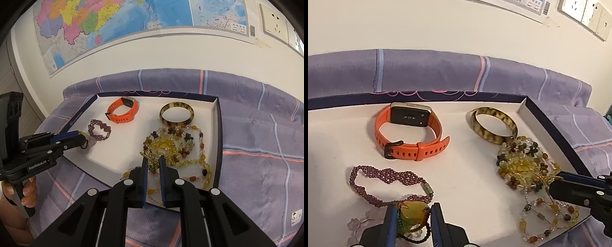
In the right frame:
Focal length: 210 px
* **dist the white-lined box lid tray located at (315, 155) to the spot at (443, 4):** 258 mm.
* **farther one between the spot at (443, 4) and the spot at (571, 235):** The spot at (443, 4).
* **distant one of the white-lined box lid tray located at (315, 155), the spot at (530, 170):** The spot at (530, 170).
